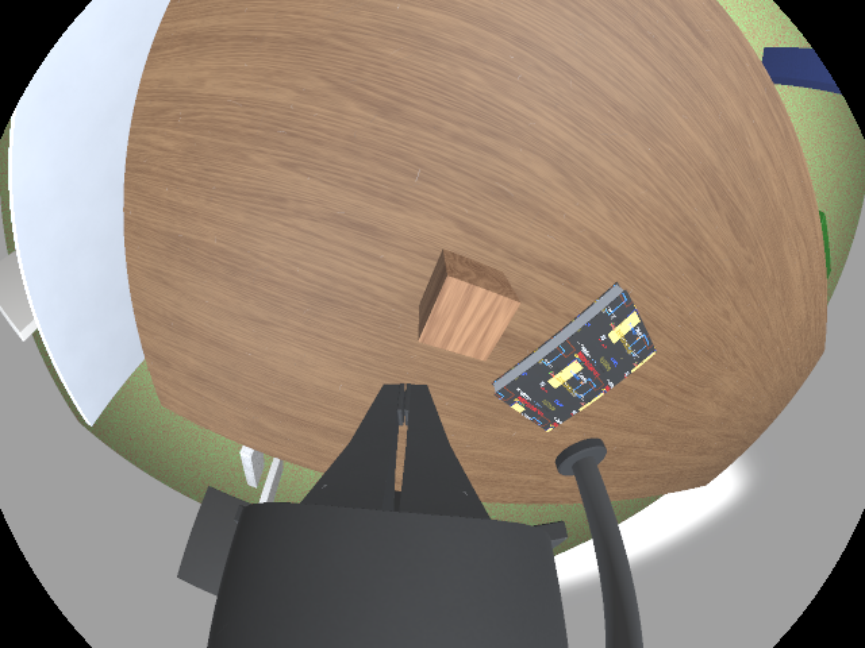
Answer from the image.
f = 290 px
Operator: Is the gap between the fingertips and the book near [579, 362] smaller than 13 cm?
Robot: no
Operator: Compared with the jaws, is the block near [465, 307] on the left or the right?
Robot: Right!
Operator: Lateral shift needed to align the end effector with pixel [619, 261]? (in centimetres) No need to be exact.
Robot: Roughly 19 cm to the right for pixel [619, 261].
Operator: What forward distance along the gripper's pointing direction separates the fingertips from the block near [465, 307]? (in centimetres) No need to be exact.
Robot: 9 cm in the pointing direction.
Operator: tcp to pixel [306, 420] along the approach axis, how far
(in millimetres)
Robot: I'd say 139 mm.
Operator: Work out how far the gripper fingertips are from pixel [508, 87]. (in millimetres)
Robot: The gap is 215 mm.
